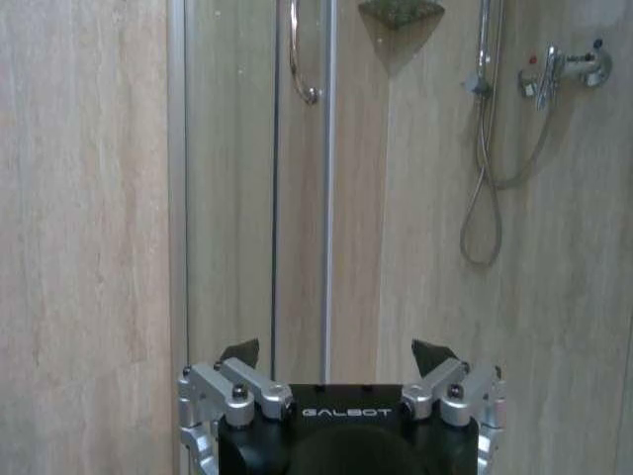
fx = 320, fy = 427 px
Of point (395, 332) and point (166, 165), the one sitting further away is point (395, 332).
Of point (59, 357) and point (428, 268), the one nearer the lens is point (59, 357).
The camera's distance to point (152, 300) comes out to 29.8 inches.
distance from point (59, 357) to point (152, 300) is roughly 7.4 inches
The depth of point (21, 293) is 23.8 inches.
